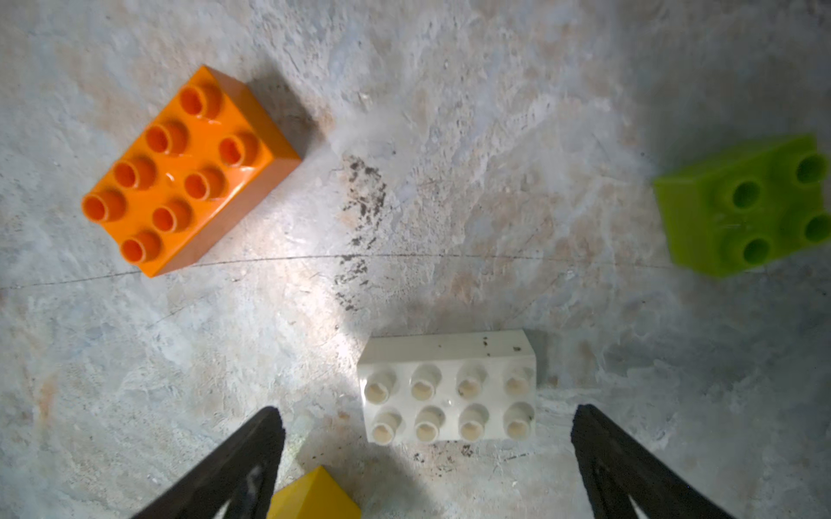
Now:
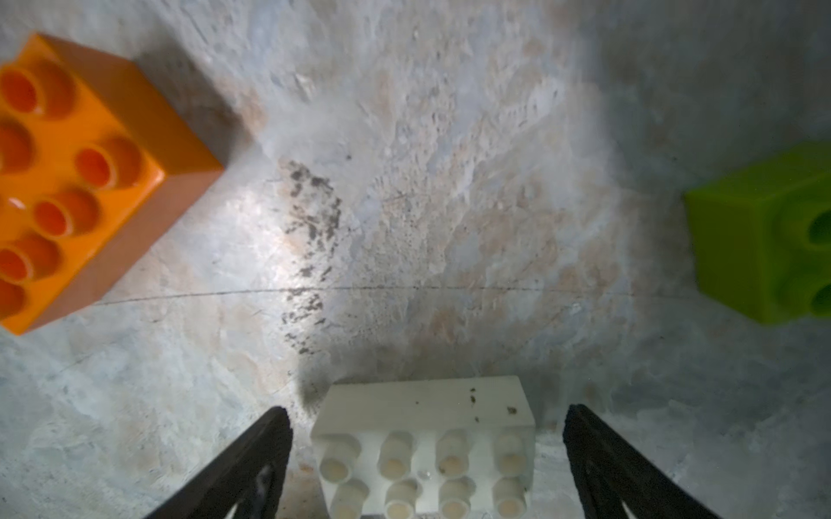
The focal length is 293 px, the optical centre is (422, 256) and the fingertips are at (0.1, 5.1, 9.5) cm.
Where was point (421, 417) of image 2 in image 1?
[443, 353]
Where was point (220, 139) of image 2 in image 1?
[301, 139]
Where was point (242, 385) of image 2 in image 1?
[298, 337]
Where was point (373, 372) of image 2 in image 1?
[404, 327]
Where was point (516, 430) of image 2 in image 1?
[521, 362]
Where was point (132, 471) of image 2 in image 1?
[199, 413]
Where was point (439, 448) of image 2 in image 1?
[459, 377]
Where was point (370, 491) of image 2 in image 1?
[402, 420]
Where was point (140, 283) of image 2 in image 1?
[228, 249]
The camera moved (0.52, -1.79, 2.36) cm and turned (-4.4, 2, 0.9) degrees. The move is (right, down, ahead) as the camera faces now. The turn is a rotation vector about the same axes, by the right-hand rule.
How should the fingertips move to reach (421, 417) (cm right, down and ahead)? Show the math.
Match in image 1: (443, 353)
Lens distortion: small
Without the rotation = (443, 353) rotated by (4.4, -2, -0.9) degrees = (434, 328)
Shift in y = 328 − 417 = -89 px
Pixels from centre = 328 − 256 = 72 px
Depth = (focal length × move down − pixels from centre × move ahead) / shift = (293 × (-1.79) − 72 × 2.36) / (-89) = (-524.47 − 169.92) / (-89) = -694.39 / (-89) = 7.8 cm
Right of the camera ≈ 0.0 cm
Down from the camera ≈ 4.0 cm
From the fingertips = (right, down, depth) − fingertips = (0.0, 4.0, 7.8) − (0.1, 5.1, 9.5) = (-0.1, -1.1, -1.7) cm
Would the fingertips close on that exact spot? maybe
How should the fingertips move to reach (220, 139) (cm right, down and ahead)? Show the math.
Match in image 1: (301, 139)
Lens distortion: small
Without the rotation = (301, 139) rotated by (4.4, -2, -0.9) degrees = (282, 112)
Shift in x = 282 − 220 = 62 px
Pixels from centre = 282 − 422 = -140 px
Depth = (focal length × move right − pixels from centre × move ahead) / shift = (293 × 0.52 − (-140) × 2.36) / 62 = (152.36 − (-330.4)) / 62 = 482.76 / 62 = 7.8 cm
Right of the camera ≈ -5.4 cm
Down from the camera ≈ -2.9 cm
From the fingertips = (right, down, depth) − fingertips = (-5.4, -2.9, 7.8) − (0.1, 5.1, 9.5) = (-5.5, -8.0, -1.7) cm
Would the fingertips close on that exact spot? no
